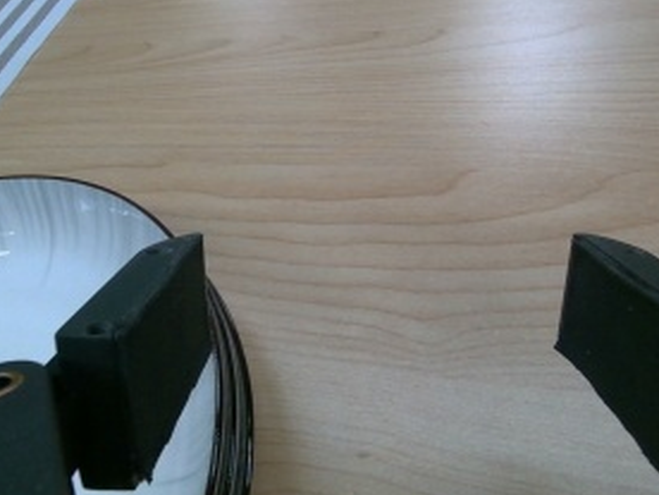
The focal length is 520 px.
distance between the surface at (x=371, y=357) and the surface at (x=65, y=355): 111 mm
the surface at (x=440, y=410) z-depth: 152 mm
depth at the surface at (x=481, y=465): 142 mm
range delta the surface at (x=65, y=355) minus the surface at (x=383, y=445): -83 mm
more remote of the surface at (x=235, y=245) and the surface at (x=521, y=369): the surface at (x=235, y=245)
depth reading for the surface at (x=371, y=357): 166 mm
